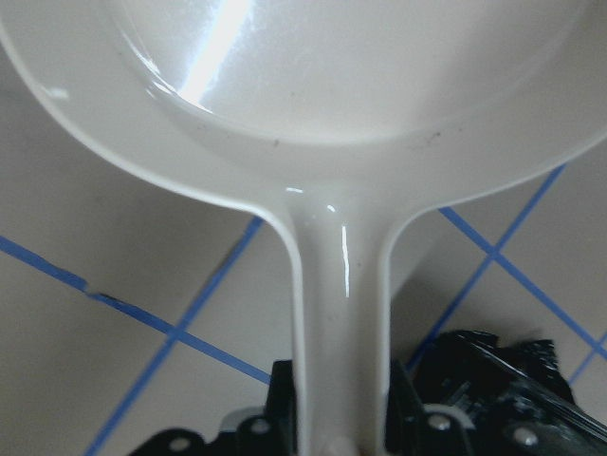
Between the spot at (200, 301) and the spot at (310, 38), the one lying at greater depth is the spot at (200, 301).
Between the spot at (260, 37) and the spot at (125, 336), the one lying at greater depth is the spot at (125, 336).
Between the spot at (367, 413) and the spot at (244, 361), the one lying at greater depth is the spot at (244, 361).
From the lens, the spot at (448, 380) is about 448 mm away.
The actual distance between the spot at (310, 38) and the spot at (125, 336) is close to 300 mm.
